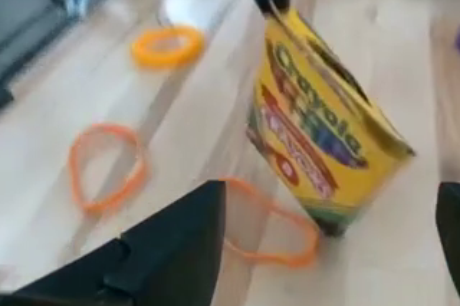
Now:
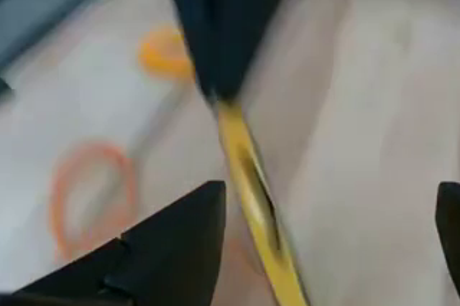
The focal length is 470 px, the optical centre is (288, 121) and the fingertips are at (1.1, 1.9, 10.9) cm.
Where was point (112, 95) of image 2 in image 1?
[113, 89]
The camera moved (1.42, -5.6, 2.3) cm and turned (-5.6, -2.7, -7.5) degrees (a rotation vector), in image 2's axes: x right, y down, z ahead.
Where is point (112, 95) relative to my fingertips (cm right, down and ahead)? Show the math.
Same point in image 1: (113, 89)
Lens distortion: small
Without the rotation = (113, 89) rotated by (5.6, 2.7, 7.5) degrees = (144, 22)
Disparity in y = 22 - 95 = -73 px
Pixels from centre = 22 - 121 = -99 px
Depth = (focal length × move down - pixels from centre × move ahead) / disparity = (470 × (-5.6) - (-99) × 2.3) / (-73) = (-2632 - (-227.7)) / (-73) = -2404.3 / (-73) = 32.9 cm
Right of the camera = (x - centre x) × depth / focal length = (112 - 288) × 32.9 / 470 = -12.3 cm
Down from the camera = (y - centre y) × depth / focal length = (95 - 121) × 32.9 / 470 = -1.8 cm
From the fingertips = (right, down, depth) - fingertips = (-12.3, -1.8, 32.9) - (1.1, 1.9, 10.9) = (-13.4, -3.7, 22.0) cm
Between the fingers? no
